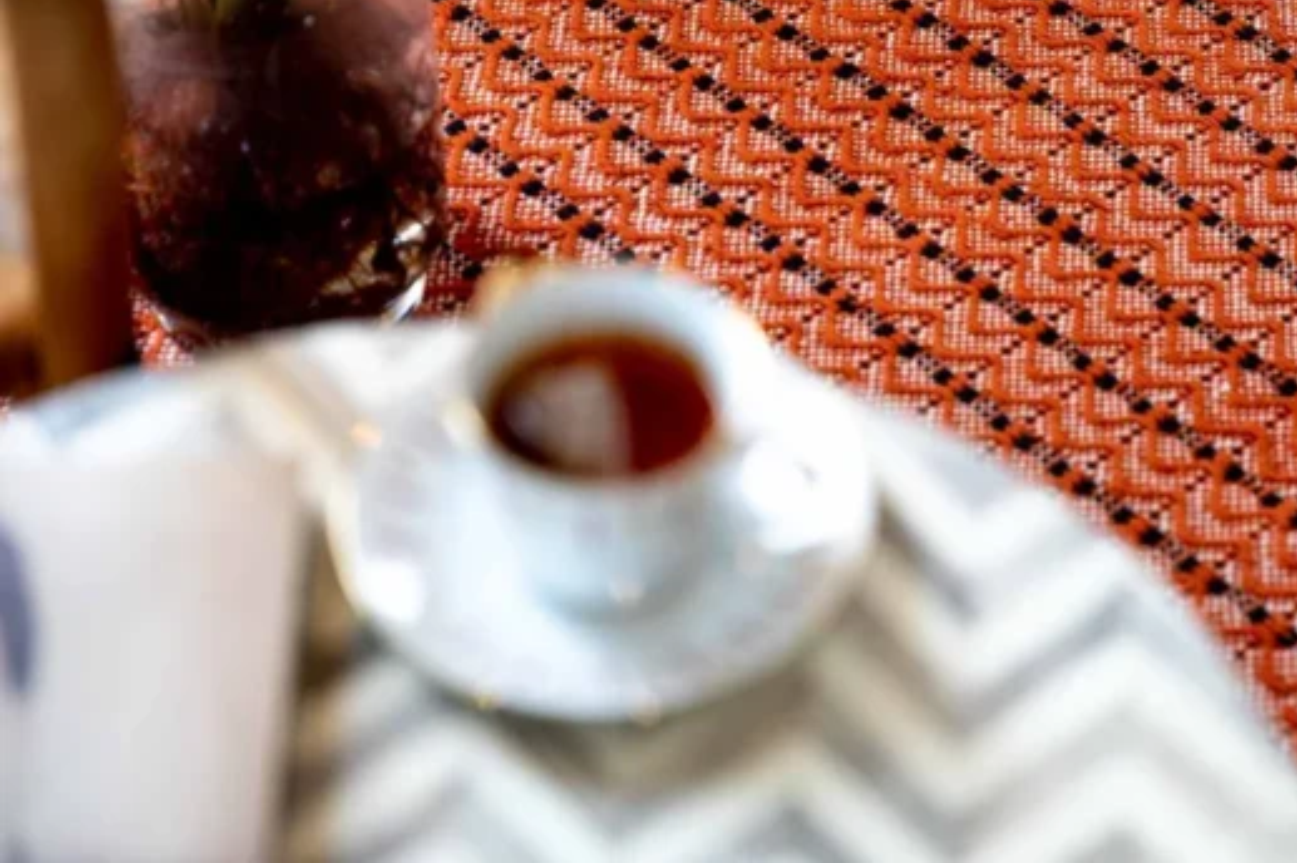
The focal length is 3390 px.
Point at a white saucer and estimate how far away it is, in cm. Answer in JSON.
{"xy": [628, 656], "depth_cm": 97.0}
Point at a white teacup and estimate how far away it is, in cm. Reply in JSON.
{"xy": [615, 508], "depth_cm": 94.1}
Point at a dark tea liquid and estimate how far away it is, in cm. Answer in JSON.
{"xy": [600, 407], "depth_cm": 97.6}
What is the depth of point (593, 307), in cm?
98.3
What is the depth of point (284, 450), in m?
1.014
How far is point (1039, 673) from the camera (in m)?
0.974
